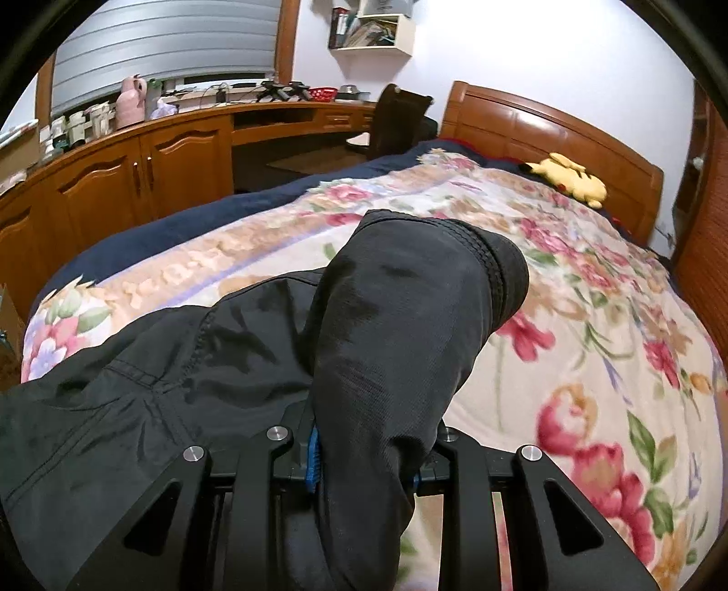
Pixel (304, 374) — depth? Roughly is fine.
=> approximately 16 centimetres
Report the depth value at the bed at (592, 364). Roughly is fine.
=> approximately 23 centimetres
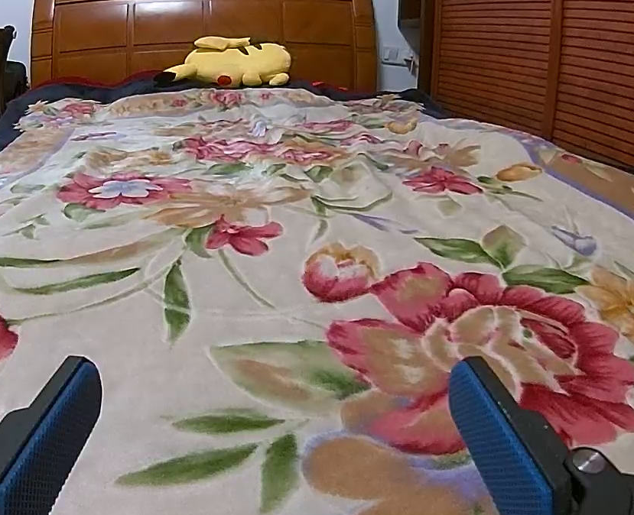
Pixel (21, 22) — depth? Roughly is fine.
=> approximately 149 centimetres
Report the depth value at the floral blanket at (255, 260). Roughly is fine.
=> approximately 48 centimetres
